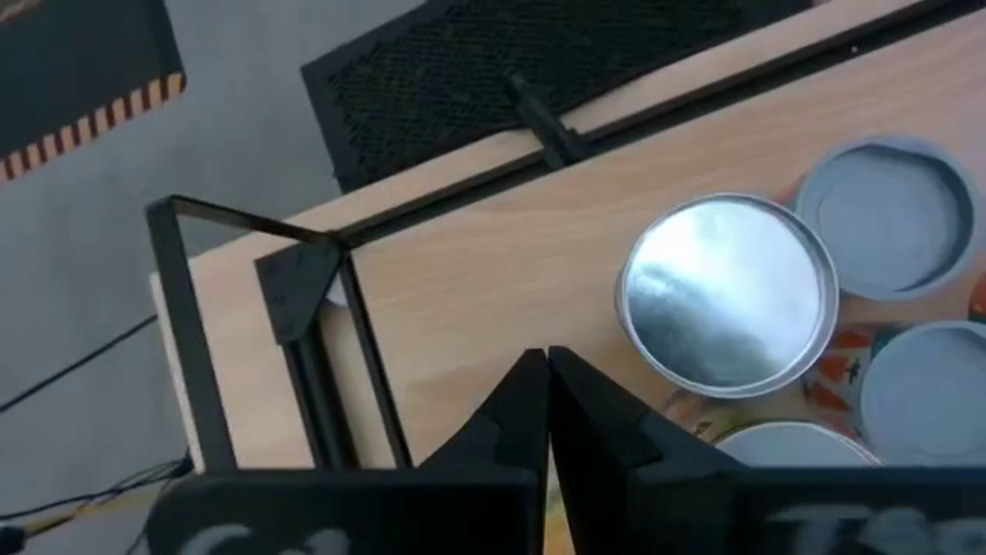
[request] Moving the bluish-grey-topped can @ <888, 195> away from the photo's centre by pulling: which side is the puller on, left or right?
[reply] Right
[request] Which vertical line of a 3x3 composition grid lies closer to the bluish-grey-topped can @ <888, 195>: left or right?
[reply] Right
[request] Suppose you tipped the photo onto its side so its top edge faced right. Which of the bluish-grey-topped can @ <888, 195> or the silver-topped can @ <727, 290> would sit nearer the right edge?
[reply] The bluish-grey-topped can
